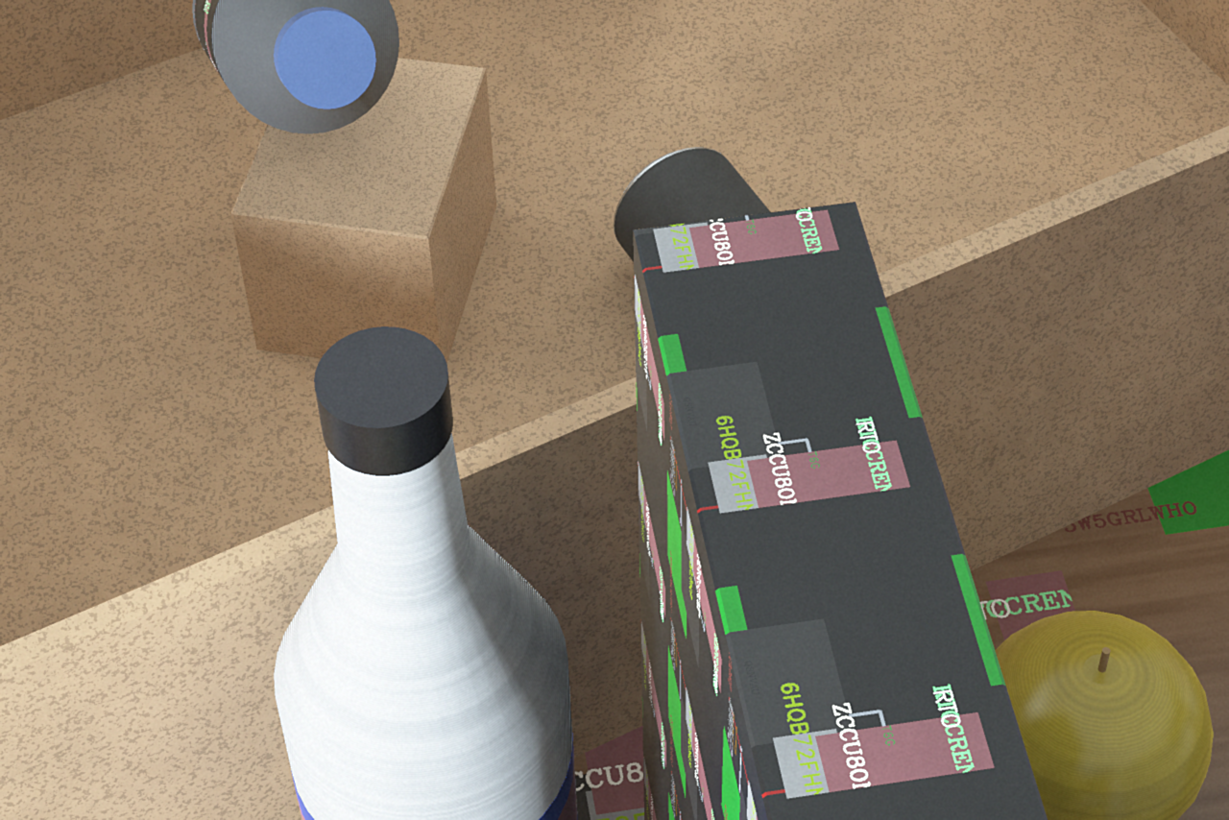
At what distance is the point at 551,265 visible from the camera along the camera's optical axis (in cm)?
99.3

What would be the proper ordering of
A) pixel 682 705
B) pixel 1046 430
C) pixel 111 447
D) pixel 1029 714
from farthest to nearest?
pixel 111 447 > pixel 1046 430 > pixel 1029 714 > pixel 682 705

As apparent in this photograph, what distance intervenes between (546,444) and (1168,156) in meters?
0.22

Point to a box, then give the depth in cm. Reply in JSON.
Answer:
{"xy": [371, 216], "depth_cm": 90.6}

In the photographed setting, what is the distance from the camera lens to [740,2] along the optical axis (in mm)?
1091

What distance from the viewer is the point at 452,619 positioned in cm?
60.7

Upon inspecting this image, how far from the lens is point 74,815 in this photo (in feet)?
2.40

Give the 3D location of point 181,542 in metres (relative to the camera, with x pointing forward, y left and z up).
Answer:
(0.908, 0.156, -0.048)

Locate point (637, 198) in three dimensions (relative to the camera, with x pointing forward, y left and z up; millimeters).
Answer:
(953, -9, 80)

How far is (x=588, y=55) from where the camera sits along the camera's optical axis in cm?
107.1

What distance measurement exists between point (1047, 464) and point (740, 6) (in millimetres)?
307

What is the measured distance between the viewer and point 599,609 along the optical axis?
0.79 meters

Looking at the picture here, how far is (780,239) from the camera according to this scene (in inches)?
23.42

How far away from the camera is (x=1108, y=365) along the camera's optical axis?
33.25 inches

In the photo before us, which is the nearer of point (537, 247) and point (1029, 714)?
point (1029, 714)

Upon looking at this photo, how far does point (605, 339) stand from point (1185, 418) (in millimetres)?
221

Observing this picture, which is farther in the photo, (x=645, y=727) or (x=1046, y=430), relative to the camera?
(x=1046, y=430)

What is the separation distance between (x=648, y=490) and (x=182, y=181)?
1.436 ft
